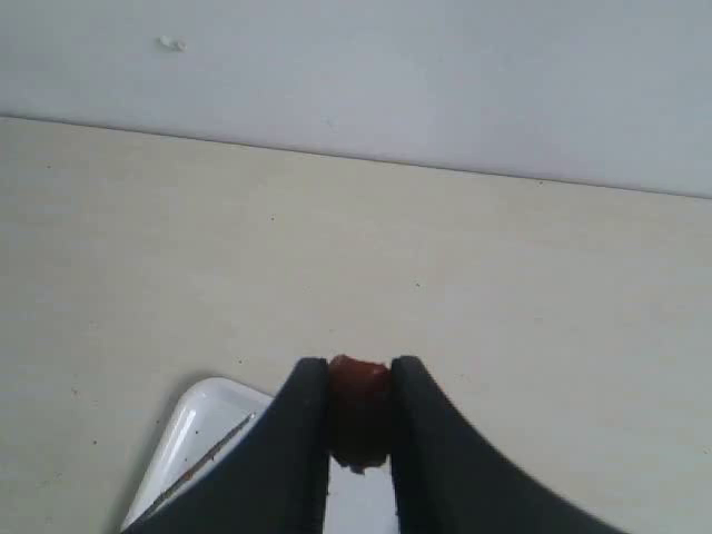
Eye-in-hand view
**Camera distance of the spot at pixel [446, 377]? Give it in cm.**
37.1

**What's the range from the camera to the spot at pixel [383, 141]? Give it in cm.**
41.3

**distance from the spot at pixel [37, 256] to the spot at pixel [287, 172]? Give it in cm.**
23.5

